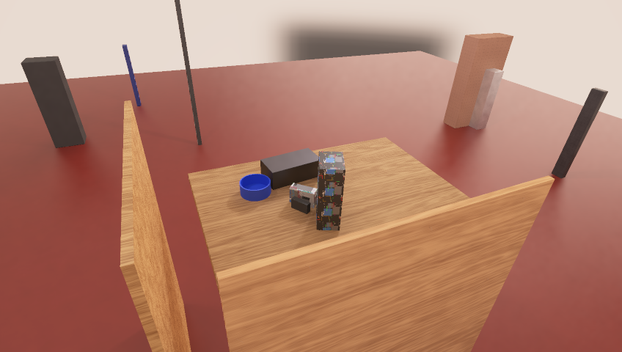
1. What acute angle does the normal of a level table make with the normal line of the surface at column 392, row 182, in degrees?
Roughly 0 degrees
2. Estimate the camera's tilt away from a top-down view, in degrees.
Roughly 58 degrees
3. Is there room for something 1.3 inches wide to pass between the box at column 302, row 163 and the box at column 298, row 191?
Yep
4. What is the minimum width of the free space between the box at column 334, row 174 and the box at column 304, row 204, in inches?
Roughly 0.8 inches
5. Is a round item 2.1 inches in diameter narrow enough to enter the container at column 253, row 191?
Yep
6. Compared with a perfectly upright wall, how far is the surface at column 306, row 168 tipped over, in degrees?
Roughly 1 degree
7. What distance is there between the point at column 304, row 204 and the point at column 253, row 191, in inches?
Roughly 7.5 inches
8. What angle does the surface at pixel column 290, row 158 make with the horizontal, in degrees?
Roughly 0 degrees
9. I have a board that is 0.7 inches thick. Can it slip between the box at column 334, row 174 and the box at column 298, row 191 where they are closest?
Nope
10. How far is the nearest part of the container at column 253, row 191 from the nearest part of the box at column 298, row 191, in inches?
Roughly 3.2 inches
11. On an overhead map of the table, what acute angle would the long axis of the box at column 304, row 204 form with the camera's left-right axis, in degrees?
Roughly 33 degrees
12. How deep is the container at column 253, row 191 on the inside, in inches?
Roughly 1.6 inches
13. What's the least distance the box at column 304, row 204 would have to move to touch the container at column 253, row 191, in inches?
Roughly 4.1 inches
